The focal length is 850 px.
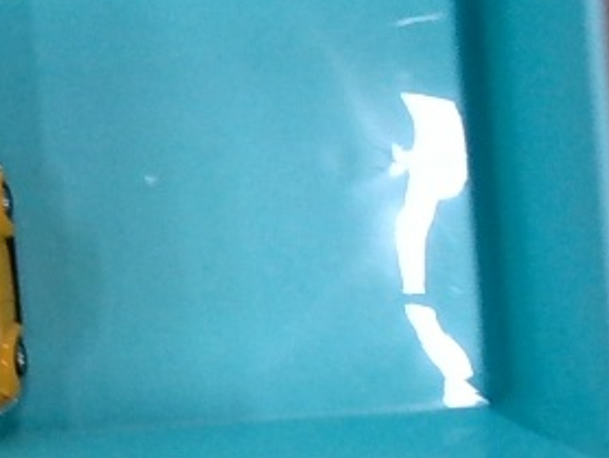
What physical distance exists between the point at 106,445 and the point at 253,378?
0.070 meters

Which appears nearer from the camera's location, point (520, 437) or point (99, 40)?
point (520, 437)

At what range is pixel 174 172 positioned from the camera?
1.210 ft

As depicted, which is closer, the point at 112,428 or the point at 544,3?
the point at 544,3

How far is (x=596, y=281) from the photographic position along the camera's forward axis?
0.292 m

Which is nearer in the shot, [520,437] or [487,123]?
[520,437]

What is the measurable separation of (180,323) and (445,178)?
13.0 cm

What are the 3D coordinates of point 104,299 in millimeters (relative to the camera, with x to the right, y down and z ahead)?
(-89, 31, 367)

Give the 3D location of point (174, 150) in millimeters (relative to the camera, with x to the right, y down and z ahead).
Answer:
(-57, -34, 369)

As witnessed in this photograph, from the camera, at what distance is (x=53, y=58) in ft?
1.199

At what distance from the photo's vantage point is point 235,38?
1.212ft

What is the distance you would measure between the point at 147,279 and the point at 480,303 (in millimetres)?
143

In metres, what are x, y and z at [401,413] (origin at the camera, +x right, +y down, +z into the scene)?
(0.041, 0.079, 0.373)

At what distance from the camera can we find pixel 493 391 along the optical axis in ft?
1.227

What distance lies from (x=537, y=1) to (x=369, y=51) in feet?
0.253

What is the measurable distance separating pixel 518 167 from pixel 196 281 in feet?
0.458

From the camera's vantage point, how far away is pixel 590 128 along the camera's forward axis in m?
0.289

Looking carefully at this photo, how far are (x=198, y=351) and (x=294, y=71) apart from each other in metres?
0.128

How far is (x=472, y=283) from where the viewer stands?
37.6 centimetres

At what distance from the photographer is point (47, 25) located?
365 mm

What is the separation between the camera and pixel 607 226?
11.17 inches
